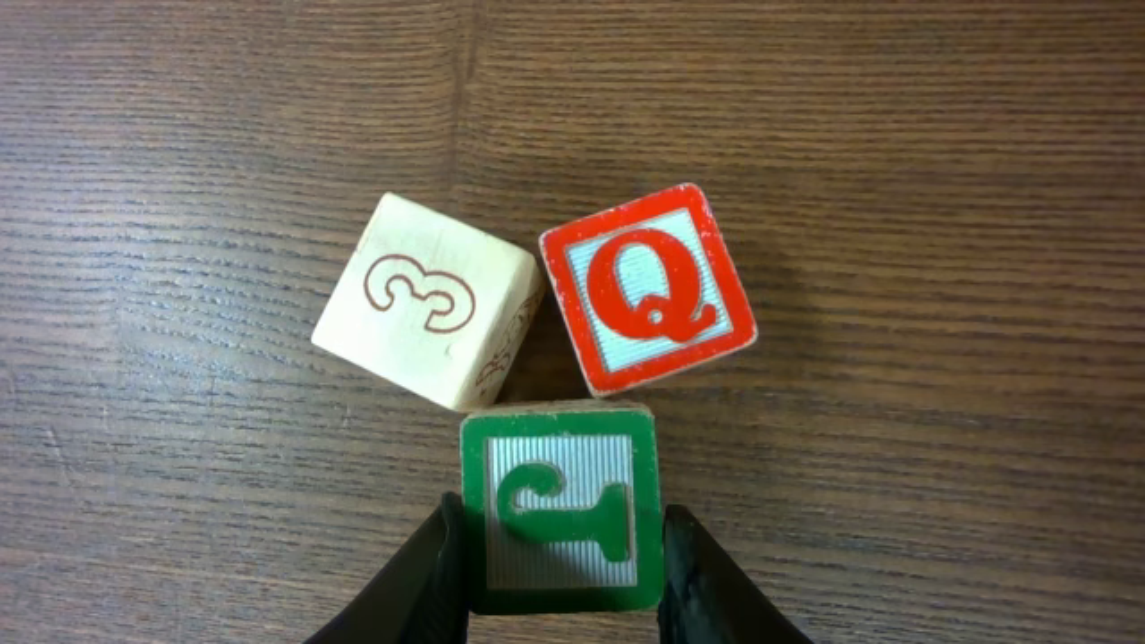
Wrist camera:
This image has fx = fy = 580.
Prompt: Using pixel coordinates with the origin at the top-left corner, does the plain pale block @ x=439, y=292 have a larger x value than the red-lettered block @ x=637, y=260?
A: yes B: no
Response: B: no

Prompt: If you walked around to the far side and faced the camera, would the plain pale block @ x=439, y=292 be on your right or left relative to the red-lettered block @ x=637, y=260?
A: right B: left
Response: A: right

